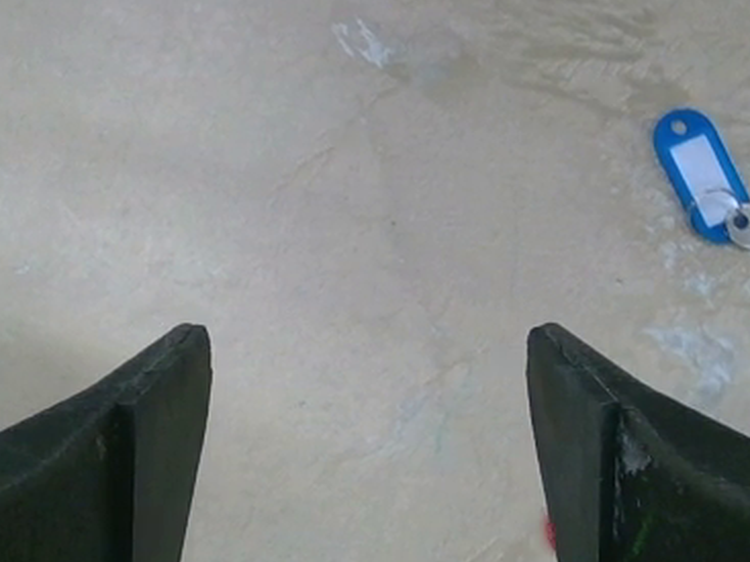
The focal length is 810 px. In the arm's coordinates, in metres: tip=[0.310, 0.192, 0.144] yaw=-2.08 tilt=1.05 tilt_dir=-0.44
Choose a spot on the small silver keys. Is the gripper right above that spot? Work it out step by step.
Small silver keys: at (748, 227)
Going straight down, the gripper lands at: (415, 358)
Offset right in the image ≈ 0.113 m
Offset up in the image ≈ 0.042 m
Image right, in the arm's axes = (cos(yaw), sin(yaw)) = (cos(-2.08), sin(-2.08)) = (-0.487, -0.873)
Image up, in the arm's axes = (-sin(yaw), cos(yaw)) = (0.873, -0.487)
Move = offset right × image right + offset up × image up = 0.113 × (-0.487, -0.873) + 0.042 × (0.873, -0.487) = (-0.018, -0.119) m
Goal = tip + move = (0.310, 0.192) + (-0.018, -0.119) = (0.292, 0.073) m
Length of the move = √((-0.018)² + (-0.119)²) = 0.120 m
Lined up (within 0.02 m)? 0.120 ≥ 0.02, so no
